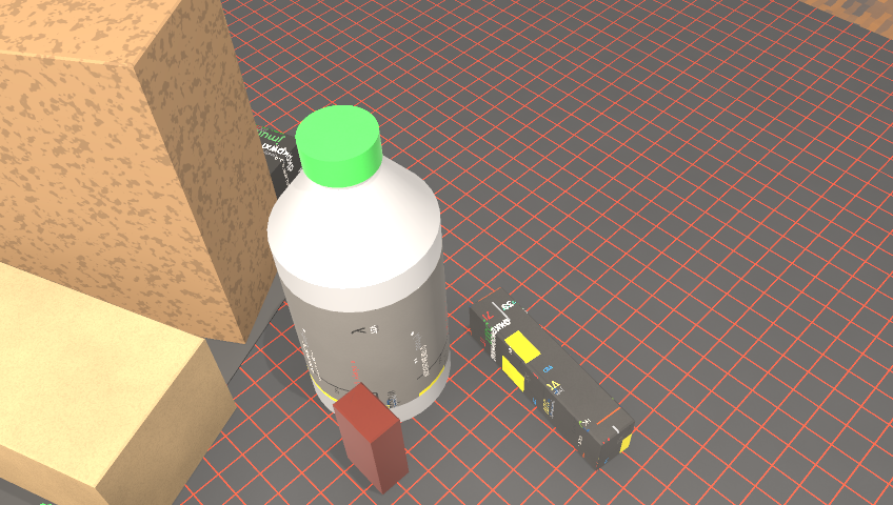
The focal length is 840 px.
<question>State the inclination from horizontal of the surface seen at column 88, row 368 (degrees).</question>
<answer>About 0 deg.</answer>
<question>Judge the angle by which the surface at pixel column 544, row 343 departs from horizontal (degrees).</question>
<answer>About 0 deg.</answer>
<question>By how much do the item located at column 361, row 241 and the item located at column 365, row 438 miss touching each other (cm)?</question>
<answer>About 0.6cm.</answer>
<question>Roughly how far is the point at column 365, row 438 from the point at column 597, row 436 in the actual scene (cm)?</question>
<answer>About 10.0cm.</answer>
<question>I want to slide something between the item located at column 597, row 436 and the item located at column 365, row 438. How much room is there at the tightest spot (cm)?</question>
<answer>About 6.7cm.</answer>
